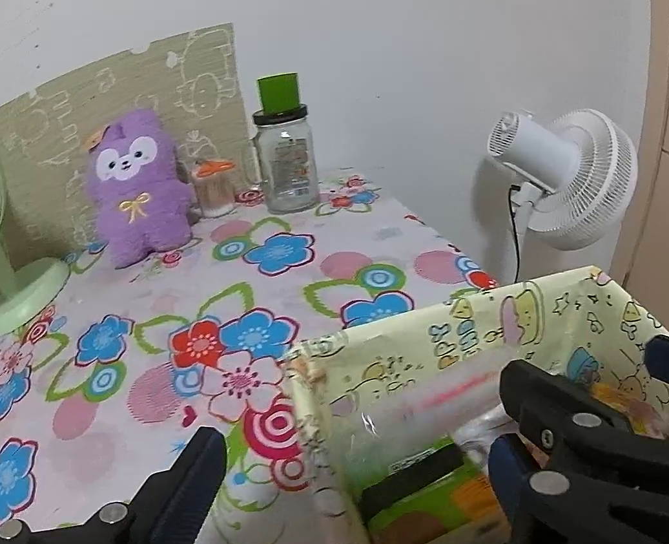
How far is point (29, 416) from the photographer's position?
28.1cm

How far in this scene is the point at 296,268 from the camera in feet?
1.387

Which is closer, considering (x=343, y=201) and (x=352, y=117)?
(x=343, y=201)

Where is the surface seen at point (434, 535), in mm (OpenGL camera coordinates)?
(36, -94, -117)

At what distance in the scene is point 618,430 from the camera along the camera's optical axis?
6.6cm

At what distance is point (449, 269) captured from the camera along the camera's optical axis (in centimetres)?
39.3

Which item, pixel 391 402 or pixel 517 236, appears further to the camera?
pixel 517 236

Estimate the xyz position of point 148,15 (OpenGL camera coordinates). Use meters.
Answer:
(-0.275, 0.390, -0.453)

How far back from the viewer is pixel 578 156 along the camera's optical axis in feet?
1.972

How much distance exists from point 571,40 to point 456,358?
90.1cm

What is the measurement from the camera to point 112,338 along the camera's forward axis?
1.194 ft

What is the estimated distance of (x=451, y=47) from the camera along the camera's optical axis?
2.083 feet

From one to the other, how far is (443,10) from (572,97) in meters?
0.412

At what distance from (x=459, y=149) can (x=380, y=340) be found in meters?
0.674

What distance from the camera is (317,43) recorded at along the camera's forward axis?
1.862 feet

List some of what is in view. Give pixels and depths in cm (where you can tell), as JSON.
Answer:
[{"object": "glass jar", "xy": [287, 160]}, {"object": "floral bench", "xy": [222, 289], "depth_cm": 40.8}]

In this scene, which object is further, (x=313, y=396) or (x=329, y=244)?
(x=329, y=244)

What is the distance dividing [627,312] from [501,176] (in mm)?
712
